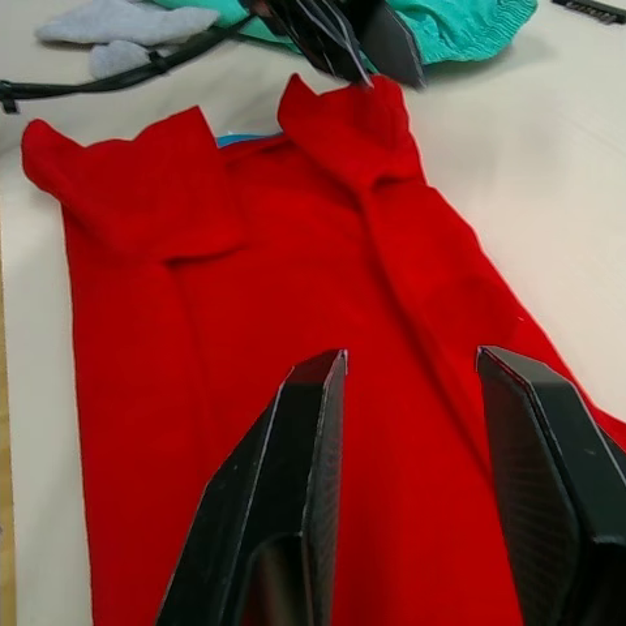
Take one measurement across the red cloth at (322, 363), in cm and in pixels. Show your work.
Physical size ≈ 20.0 cm
Edge pixels: (79, 401), (540, 330)
Size in pixels = √((540 − 79)² + (401 − 330)²) = 466 px
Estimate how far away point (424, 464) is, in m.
0.191
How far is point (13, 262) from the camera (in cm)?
27.6
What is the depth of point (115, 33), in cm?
44.0
